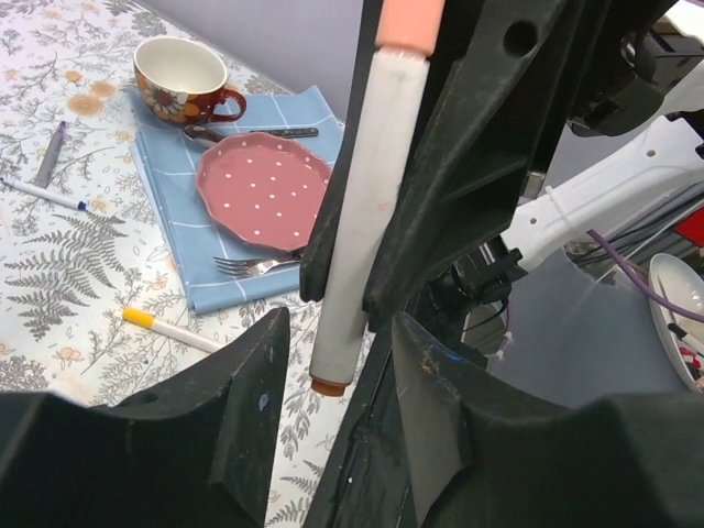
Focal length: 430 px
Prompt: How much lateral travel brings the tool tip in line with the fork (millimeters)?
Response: 112 millimeters to the left

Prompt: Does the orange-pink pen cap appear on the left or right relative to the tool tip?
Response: right

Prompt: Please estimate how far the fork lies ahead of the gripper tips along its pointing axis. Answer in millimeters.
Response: 242 millimeters

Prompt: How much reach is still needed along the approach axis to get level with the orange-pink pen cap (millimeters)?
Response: 20 millimeters

